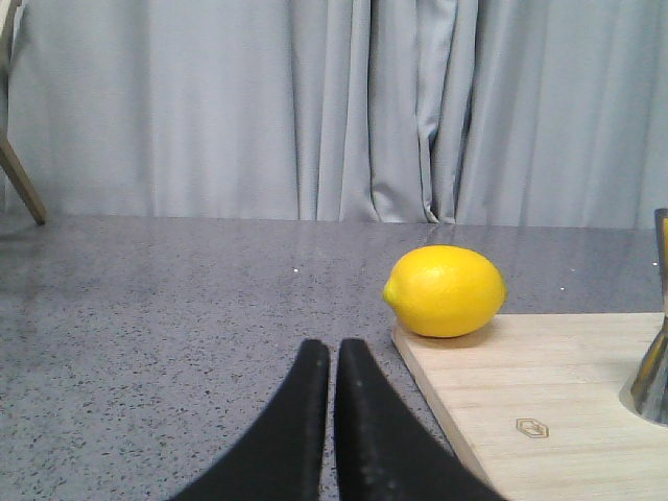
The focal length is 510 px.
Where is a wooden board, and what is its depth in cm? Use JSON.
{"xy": [527, 391], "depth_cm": 31.6}
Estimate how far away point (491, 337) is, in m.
0.381
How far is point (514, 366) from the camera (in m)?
0.343
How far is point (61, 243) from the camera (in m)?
0.573
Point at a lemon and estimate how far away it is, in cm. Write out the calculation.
Location: (444, 291)
Opposite edges: (383, 291), (505, 291)
Apparent size = 505 - 383 = 122 px
Real size: about 8.8 cm
Depth = focal length * real size / apparent size = 510 * 8.8 / 122 = 36.8 cm
